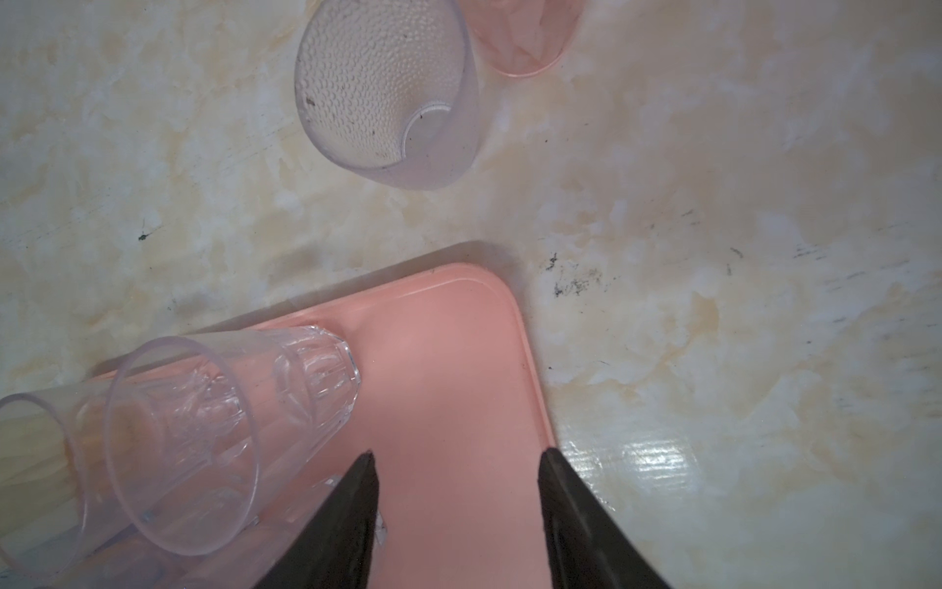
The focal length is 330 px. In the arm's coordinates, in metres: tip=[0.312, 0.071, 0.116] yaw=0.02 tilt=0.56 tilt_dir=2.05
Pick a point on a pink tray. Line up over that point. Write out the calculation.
Pink tray: at (449, 412)
Spot straight below the gripper: (500, 378)
Error right in the image ≈ -0.030 m
Error up in the image ≈ -0.020 m
Image right, in the arm's axes = (cos(yaw), sin(yaw)) = (cos(0.02), sin(0.02)) = (1.000, 0.020)
Image up, in the arm's axes = (-sin(yaw), cos(yaw)) = (-0.020, 1.000)
Move = error right · image right + error up · image up = -0.030 · (1.000, 0.020) + (-0.020) · (-0.020, 1.000) = (-0.030, -0.021) m
Target = tip + move = (0.312, 0.071) + (-0.030, -0.021) = (0.282, 0.050) m
Length of the move = √((-0.030)² + (-0.021)²) = 0.037 m
Lined up to begin with (within 0.02 m)? 0.037 ≥ 0.02, so no
